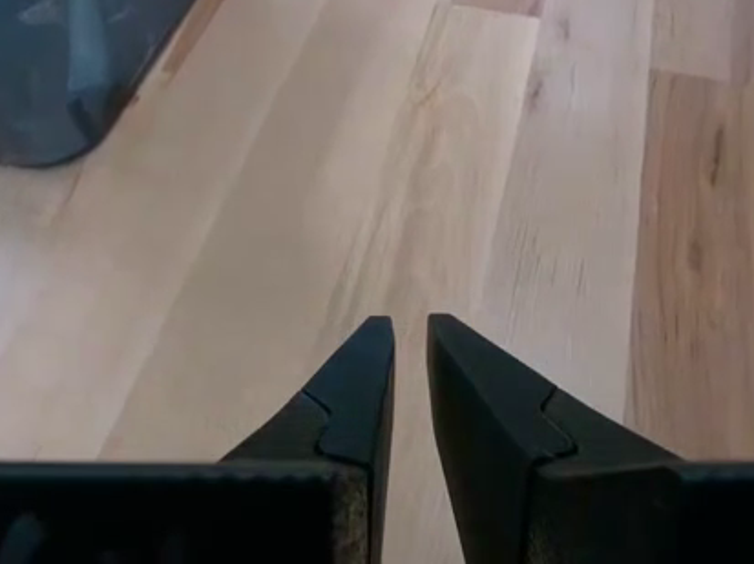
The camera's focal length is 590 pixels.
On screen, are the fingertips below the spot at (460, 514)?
no

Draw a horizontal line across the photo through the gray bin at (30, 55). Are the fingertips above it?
no

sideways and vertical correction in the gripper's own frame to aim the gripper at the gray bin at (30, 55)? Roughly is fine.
left 11 centimetres and up 5 centimetres

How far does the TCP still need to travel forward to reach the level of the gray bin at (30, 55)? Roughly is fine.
9 centimetres

